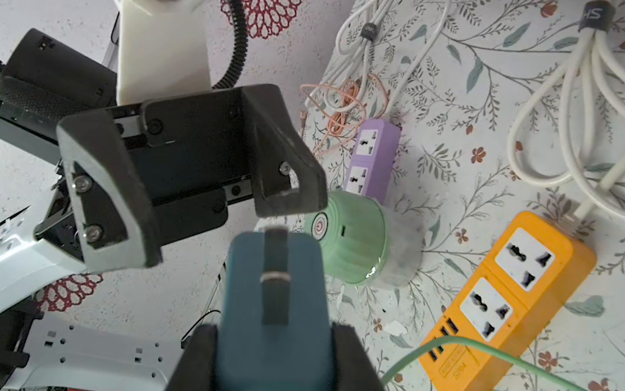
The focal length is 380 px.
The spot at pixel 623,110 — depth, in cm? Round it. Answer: The spot at pixel 623,110 sits about 30 cm away.
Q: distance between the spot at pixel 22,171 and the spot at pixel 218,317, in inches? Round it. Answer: About 19 in.
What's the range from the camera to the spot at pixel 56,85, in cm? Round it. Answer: The depth is 20 cm.
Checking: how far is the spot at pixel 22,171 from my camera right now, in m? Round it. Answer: That's 0.63 m.
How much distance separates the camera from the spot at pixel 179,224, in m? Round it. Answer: 0.19 m.
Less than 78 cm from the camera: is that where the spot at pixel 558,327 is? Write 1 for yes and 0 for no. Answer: 1
